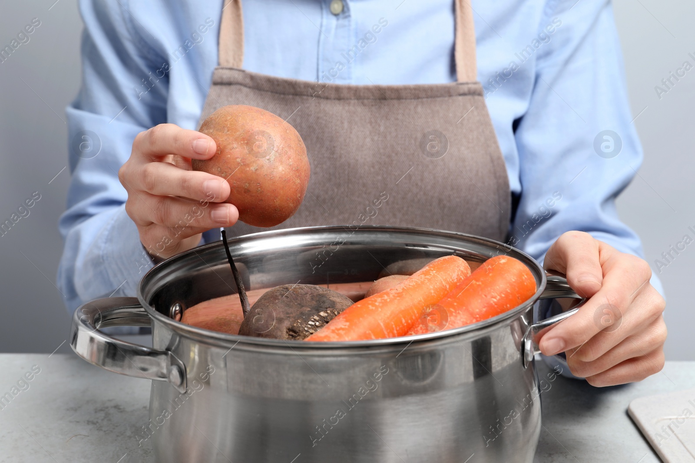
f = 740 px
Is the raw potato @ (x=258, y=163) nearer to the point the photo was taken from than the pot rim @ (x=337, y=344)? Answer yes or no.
no
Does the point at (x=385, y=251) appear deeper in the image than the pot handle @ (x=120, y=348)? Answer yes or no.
yes
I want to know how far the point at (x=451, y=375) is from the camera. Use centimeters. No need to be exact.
36cm
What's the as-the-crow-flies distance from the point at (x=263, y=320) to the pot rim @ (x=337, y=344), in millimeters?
108mm
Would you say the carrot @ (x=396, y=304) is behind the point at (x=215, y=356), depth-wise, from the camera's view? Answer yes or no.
yes
